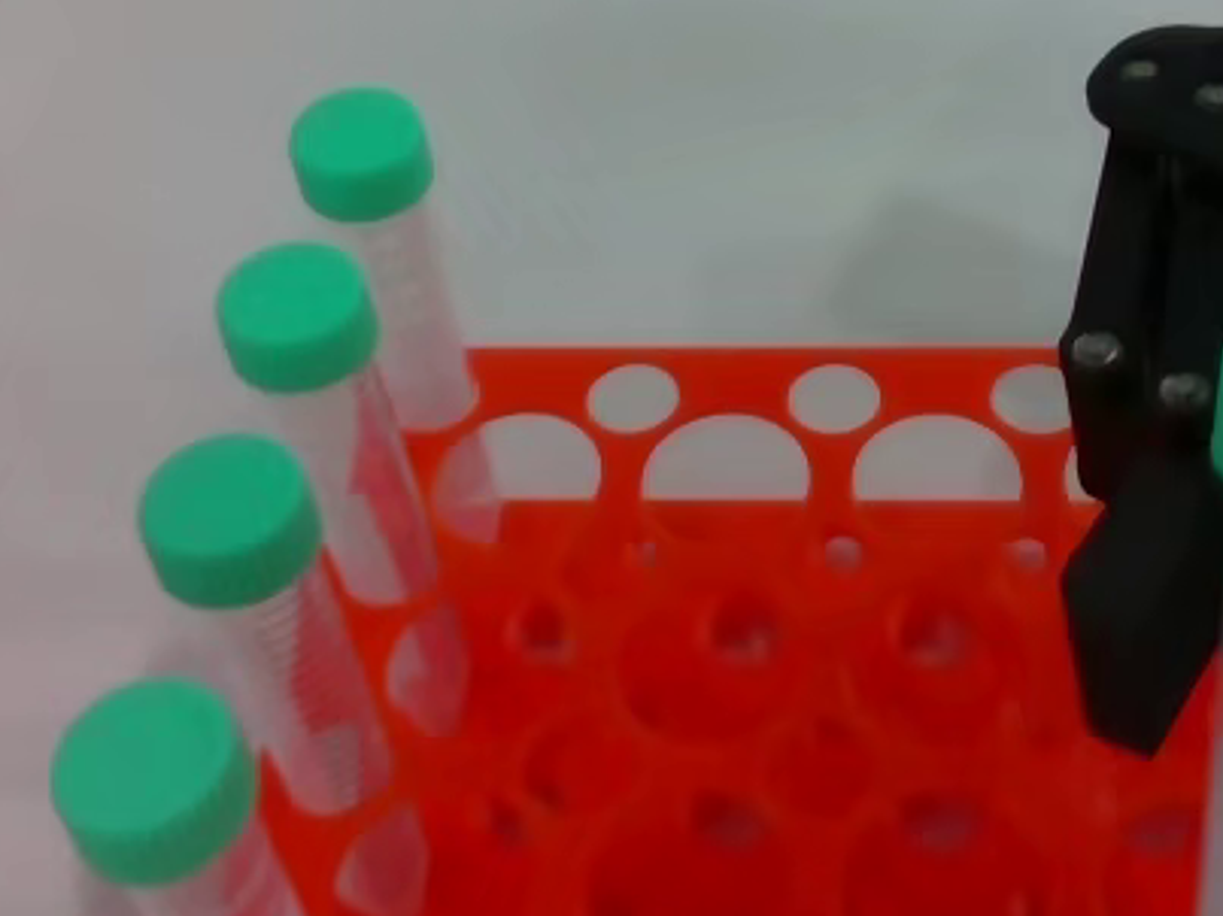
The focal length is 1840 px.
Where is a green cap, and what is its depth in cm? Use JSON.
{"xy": [153, 781], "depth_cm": 21.2}
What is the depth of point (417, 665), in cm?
31.1
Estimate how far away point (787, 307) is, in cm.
42.6
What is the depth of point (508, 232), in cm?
44.8
